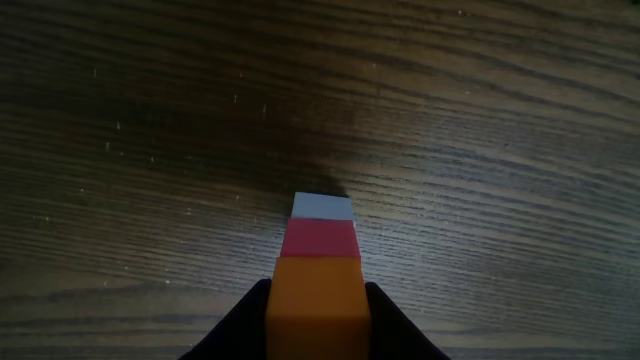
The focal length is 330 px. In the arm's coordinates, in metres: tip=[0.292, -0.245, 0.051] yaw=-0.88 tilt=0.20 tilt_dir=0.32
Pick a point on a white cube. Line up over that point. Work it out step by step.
White cube: pixel (324, 206)
Spot straight below the gripper: (313, 300)
Offset right in the picture ≈ 0.005 m
Offset up in the picture ≈ 0.012 m
Picture right, in the arm's axes = (cos(yaw), sin(yaw)) = (cos(-0.88), sin(-0.88)) = (0.637, -0.771)
Picture up, in the arm's axes = (-sin(yaw), cos(yaw)) = (0.771, 0.637)
Move = offset right * picture right + offset up * picture up = 0.005 * (0.637, -0.771) + 0.012 * (0.771, 0.637) = (0.012, 0.004) m
Goal = tip + move = (0.292, -0.245) + (0.012, 0.004) = (0.304, -0.241) m
Length of the move = sqrt(0.012^2 + 0.004^2) = 0.013 m
Lined up already (within 0.02 m)? 0.013 < 0.02, so yes
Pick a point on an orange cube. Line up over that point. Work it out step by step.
Orange cube: pixel (315, 306)
Spot straight below the gripper: (313, 300)
Offset right in the picture ≈ 0.000 m
Offset up in the picture ≈ 0.011 m
Picture right, in the arm's axes = (cos(yaw), sin(yaw)) = (cos(-0.88), sin(-0.88)) = (0.637, -0.771)
Picture up, in the arm's axes = (-sin(yaw), cos(yaw)) = (0.771, 0.637)
Move = offset right * picture right + offset up * picture up = 0.000 * (0.637, -0.771) + 0.011 * (0.771, 0.637) = (0.008, 0.007) m
Goal = tip + move = (0.292, -0.245) + (0.008, 0.007) = (0.300, -0.238) m
Length of the move = sqrt(0.008^2 + 0.007^2) = 0.011 m
Lined up already (within 0.02 m)? 0.011 < 0.02, so yes
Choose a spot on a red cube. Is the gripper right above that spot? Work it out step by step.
Red cube: pixel (320, 240)
Spot straight below the gripper: (313, 300)
Offset right in the picture ≈ 0.002 m
Offset up in the picture ≈ 0.012 m
Picture right, in the arm's axes = (cos(yaw), sin(yaw)) = (cos(-0.88), sin(-0.88)) = (0.637, -0.771)
Picture up, in the arm's axes = (-sin(yaw), cos(yaw)) = (0.771, 0.637)
Move = offset right * picture right + offset up * picture up = 0.002 * (0.637, -0.771) + 0.012 * (0.771, 0.637) = (0.011, 0.006) m
Goal = tip + move = (0.292, -0.245) + (0.011, 0.006) = (0.303, -0.239) m
Length of the move = sqrt(0.011^2 + 0.006^2) = 0.013 m
Lined up (within 0.02 m)? 0.013 < 0.02, so yes
